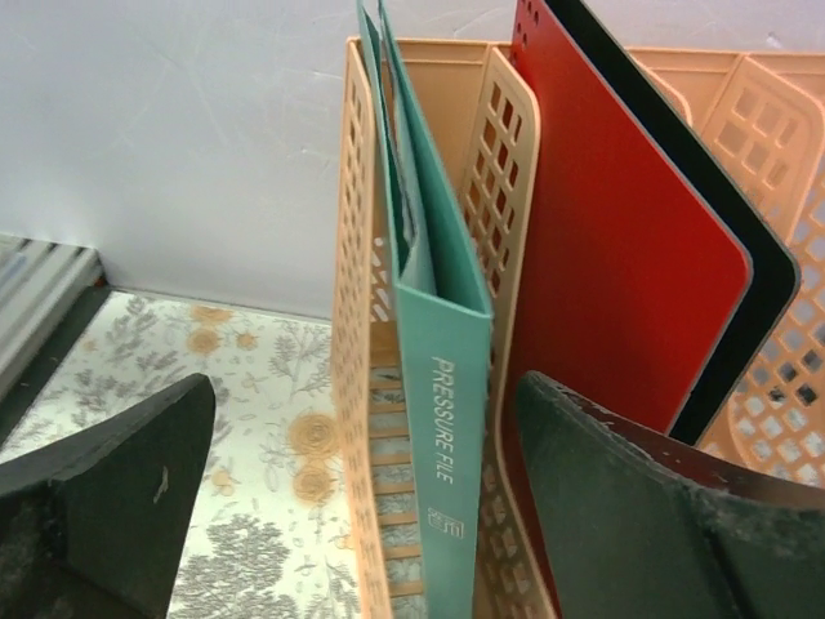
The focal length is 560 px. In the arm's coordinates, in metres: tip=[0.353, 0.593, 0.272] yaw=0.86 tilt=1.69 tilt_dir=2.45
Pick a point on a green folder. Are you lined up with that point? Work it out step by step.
Green folder: at (446, 312)
Spot straight below the gripper: below the picture
Gap right in the picture ~ 0.013 m
Gap up in the picture ~ -0.017 m, after correcting for the viewing angle (in raw pixels, the point is above the landing spot)
Picture right, in the arm's axes = (cos(yaw), sin(yaw)) = (cos(0.86), sin(0.86)) = (0.652, 0.758)
Picture up, in the arm's axes = (-sin(yaw), cos(yaw)) = (-0.758, 0.652)
Move = gap right * picture right + gap up * picture up = 0.013 * (0.652, 0.758) + (-0.017) * (-0.758, 0.652) = (0.021, -0.001) m
New position = tip + move = (0.353, 0.593) + (0.021, -0.001) = (0.374, 0.592) m
Length of the move = sqrt(0.021**2 + (-0.001)**2) = 0.021 m
Lined up (within 0.02 m)? 0.021 >= 0.02, so no
